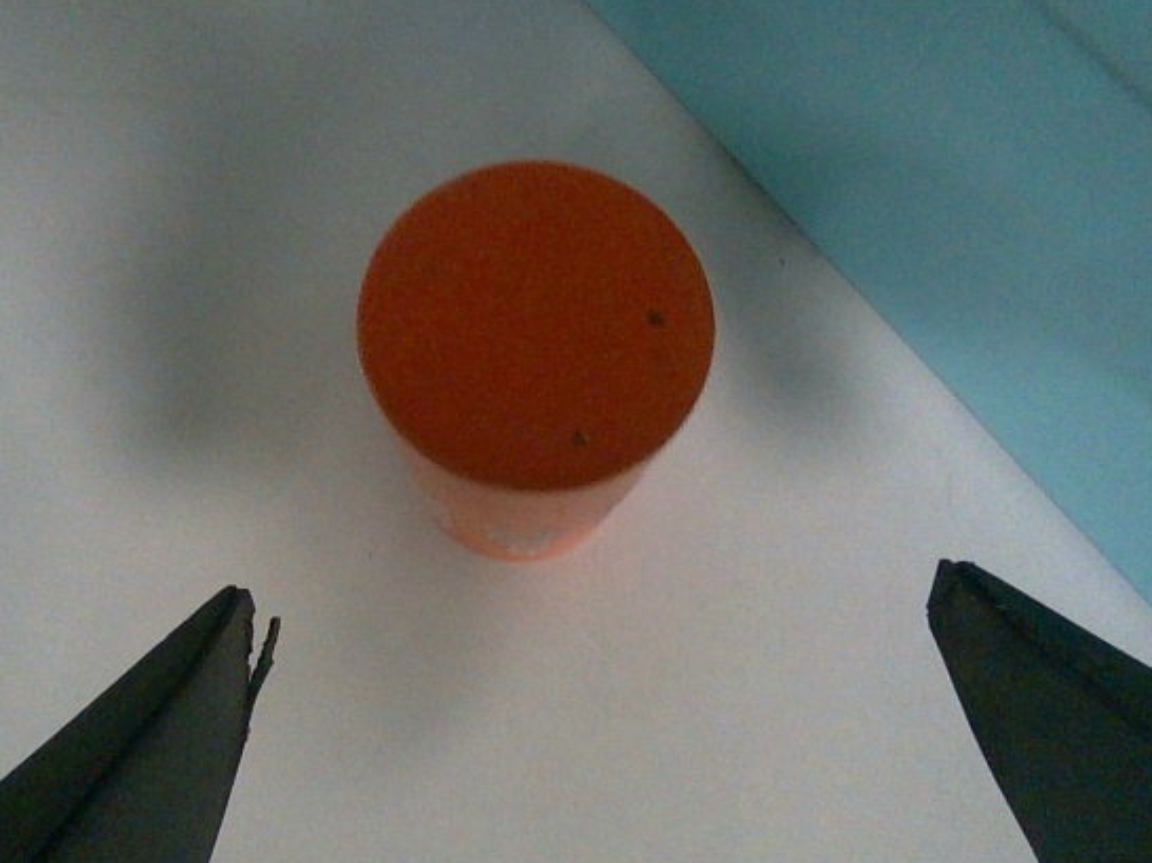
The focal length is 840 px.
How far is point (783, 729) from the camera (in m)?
0.172
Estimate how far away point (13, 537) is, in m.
0.176
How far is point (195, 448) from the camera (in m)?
0.182
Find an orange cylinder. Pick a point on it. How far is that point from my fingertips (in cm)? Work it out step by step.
Where the fingertips would meet: pixel (556, 595), depth ≈ 10.0 cm
Orange cylinder: pixel (539, 311), depth ≈ 10.4 cm
Ahead = object depth - fingertip depth = 10.4 - 10.0 = 0.4 cm
Right of the fingertips ≈ -0.2 cm
Down from the fingertips ≈ -3.4 cm
Total distance = √(ahead² + right² + down²) = √(0.4² + (-0.2)² + (-3.4)²) = 3.4 cm
